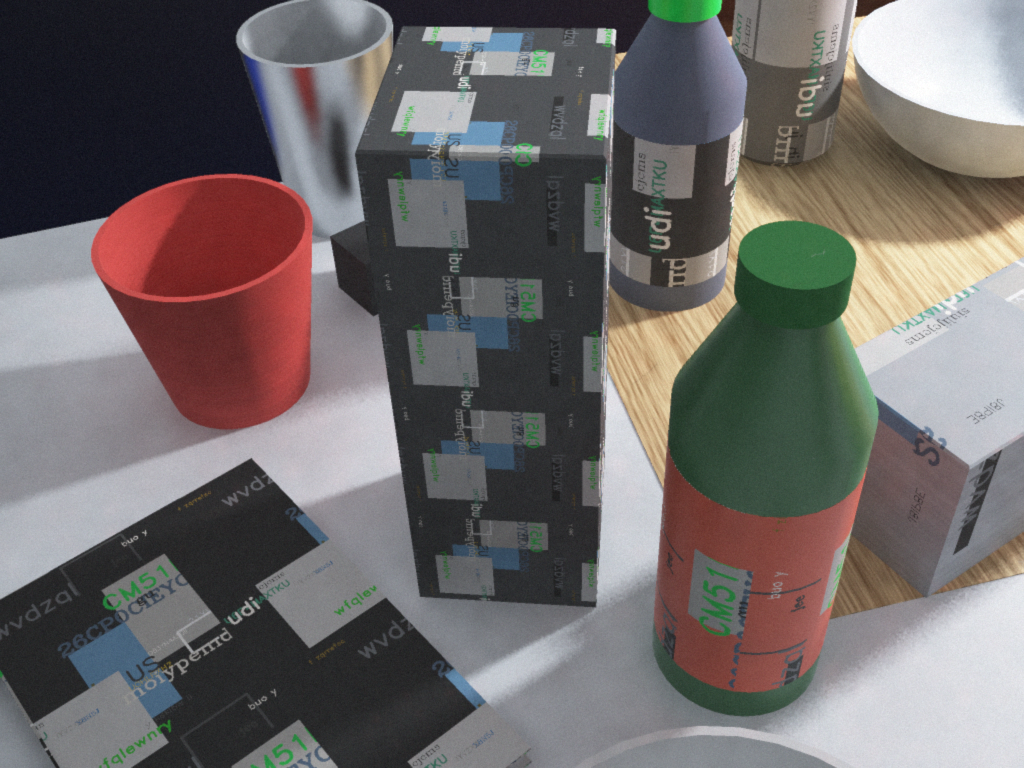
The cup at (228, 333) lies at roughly 18.2 inches from the camera.
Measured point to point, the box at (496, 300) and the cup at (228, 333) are 6.5 inches apart.
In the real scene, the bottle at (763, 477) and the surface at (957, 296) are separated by 6.9 inches, point to point.
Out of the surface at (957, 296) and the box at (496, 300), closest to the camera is the box at (496, 300).
